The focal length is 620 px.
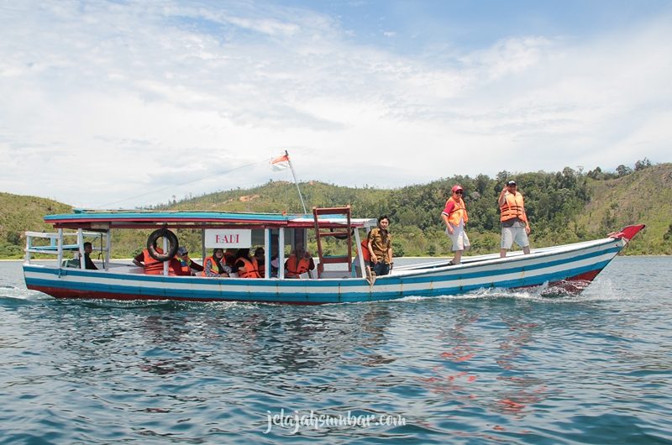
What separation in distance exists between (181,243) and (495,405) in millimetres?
33176

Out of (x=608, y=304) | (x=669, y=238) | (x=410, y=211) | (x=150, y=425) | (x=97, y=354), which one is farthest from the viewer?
(x=410, y=211)

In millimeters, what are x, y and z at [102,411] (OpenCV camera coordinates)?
(-2980, 2413, 7953)

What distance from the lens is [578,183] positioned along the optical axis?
77.2 meters

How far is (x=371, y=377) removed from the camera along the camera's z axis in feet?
30.7

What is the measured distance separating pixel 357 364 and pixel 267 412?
2.64 m

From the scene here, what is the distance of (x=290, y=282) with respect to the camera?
57.0ft

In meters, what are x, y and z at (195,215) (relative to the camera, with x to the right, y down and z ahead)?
(-3.91, -0.20, 17.36)

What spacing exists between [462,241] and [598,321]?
4616mm

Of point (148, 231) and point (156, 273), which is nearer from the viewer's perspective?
point (156, 273)

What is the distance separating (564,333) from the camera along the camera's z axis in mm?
12438

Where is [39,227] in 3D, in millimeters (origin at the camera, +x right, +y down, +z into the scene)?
(-35016, 545, 73625)

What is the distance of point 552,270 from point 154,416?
499 inches

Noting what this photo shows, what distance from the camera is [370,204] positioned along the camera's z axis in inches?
3110

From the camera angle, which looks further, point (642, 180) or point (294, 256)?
point (642, 180)

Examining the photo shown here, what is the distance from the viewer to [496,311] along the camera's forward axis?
15250 millimetres

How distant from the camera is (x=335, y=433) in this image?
711 cm

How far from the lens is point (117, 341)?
1237cm

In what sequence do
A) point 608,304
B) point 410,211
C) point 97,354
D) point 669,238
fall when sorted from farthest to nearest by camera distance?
point 410,211 → point 669,238 → point 608,304 → point 97,354

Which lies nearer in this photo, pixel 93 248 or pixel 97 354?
pixel 97 354

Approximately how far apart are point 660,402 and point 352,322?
7.34 meters

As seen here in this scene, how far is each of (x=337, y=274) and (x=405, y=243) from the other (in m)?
43.3

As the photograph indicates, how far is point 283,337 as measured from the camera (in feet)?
40.9
